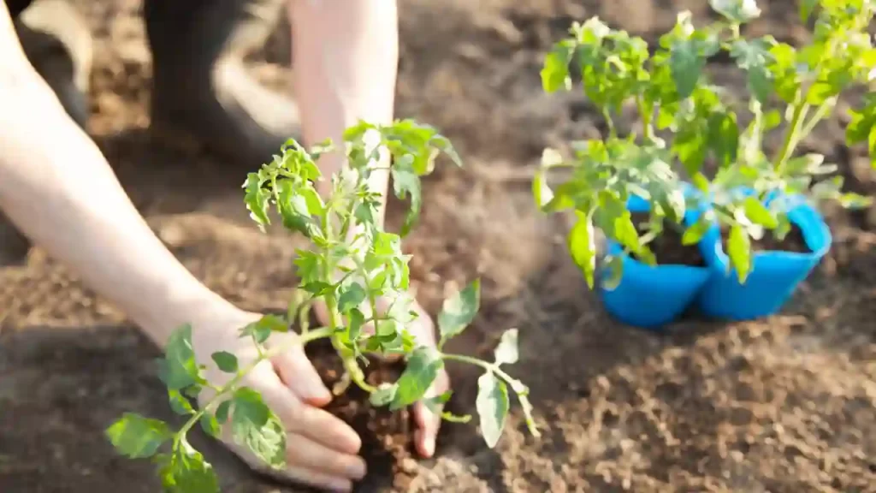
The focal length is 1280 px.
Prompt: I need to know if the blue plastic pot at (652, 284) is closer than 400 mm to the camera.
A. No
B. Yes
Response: A

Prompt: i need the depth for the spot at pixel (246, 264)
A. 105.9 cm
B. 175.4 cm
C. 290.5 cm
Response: A

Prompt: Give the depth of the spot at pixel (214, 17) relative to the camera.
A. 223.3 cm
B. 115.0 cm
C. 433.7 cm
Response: B

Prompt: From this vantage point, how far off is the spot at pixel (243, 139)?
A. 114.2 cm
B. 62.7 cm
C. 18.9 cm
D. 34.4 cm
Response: A

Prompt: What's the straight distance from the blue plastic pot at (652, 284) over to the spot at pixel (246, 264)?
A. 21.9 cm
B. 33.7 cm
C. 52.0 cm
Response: B

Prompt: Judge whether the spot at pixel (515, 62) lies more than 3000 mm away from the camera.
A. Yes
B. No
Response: B

